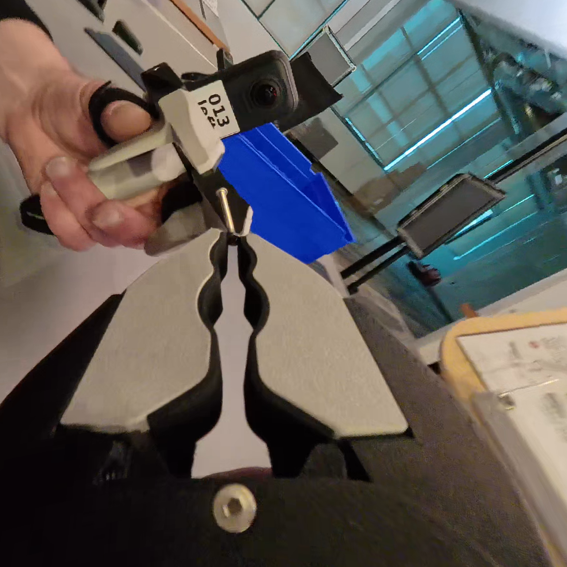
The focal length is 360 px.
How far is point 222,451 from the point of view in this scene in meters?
0.280

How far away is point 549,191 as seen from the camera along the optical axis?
4896mm

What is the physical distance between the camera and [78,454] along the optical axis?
5.8 centimetres

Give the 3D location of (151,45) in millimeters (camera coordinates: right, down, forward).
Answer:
(-388, -694, 934)

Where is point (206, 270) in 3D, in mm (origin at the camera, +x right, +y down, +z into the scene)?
(-24, -4, 102)

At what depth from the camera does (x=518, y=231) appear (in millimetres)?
5267

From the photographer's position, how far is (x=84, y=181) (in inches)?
7.34

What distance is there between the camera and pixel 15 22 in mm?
210

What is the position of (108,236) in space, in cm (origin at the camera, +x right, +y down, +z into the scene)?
(-10.6, -2.9, 19.8)

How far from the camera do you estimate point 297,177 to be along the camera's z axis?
28.23 inches

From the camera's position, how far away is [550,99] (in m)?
4.710

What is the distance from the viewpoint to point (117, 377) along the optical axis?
0.070 meters
